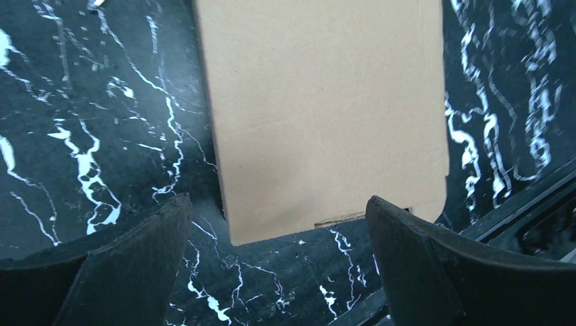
Q: Approach-axis distance from fingertips to the box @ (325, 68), please. Roughly is fine.
A: 4 inches.
Q: Is the box on the left or right of the gripper as seen in the photo?
A: Right.
